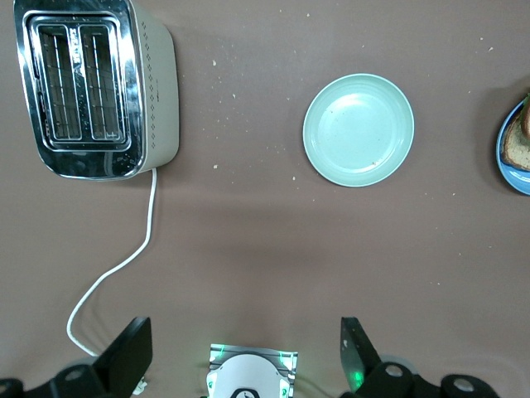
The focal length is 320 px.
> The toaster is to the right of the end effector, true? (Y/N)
N.
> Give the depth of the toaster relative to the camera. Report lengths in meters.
0.418
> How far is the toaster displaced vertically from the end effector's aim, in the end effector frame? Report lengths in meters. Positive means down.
-0.219
